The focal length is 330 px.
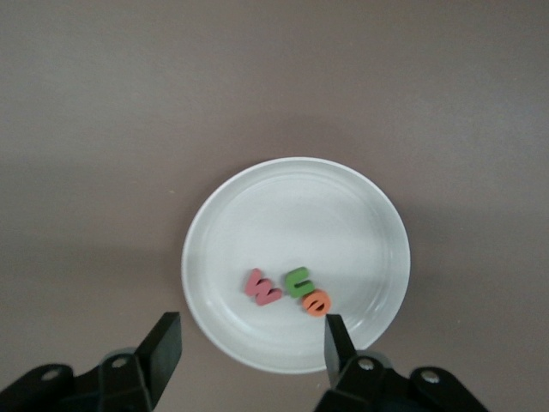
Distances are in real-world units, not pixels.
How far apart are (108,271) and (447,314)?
33.2 cm

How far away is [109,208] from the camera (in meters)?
0.30

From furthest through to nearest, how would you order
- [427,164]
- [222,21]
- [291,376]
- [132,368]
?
[291,376] → [427,164] → [222,21] → [132,368]

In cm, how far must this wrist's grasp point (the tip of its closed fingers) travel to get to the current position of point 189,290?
14.0

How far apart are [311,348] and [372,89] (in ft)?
0.80

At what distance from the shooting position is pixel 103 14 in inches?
10.61

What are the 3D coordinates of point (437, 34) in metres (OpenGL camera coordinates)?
(0.138, 0.148, -0.282)

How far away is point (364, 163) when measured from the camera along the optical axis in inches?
11.78

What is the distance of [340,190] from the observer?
0.29m

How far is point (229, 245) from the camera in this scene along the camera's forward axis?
11.76 inches

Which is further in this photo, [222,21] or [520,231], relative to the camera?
[520,231]

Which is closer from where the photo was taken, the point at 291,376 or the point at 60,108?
the point at 60,108

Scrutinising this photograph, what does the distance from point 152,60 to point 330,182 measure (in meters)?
0.18

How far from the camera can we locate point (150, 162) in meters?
0.29

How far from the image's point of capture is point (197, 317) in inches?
11.45

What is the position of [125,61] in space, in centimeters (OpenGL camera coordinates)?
(-12.7, 12.3, -27.6)

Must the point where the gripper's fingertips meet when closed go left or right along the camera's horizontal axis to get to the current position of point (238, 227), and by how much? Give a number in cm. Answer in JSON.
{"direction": "left", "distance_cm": 2.4}

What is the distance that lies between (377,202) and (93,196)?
0.824 feet

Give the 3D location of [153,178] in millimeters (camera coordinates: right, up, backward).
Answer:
(-110, 25, -294)

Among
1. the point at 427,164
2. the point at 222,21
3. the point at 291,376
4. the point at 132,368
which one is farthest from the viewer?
the point at 291,376

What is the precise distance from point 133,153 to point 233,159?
0.09 m

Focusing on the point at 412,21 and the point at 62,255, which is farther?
the point at 62,255

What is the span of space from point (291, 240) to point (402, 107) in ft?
0.51

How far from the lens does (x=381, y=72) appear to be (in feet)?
0.94

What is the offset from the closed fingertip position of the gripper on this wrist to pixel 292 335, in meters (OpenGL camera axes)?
(0.026, -0.063, -0.155)

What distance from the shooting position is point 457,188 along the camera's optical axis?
30.7 centimetres

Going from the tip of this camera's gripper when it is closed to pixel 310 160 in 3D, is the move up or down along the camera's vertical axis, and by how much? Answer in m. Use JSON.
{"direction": "up", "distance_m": 0.098}
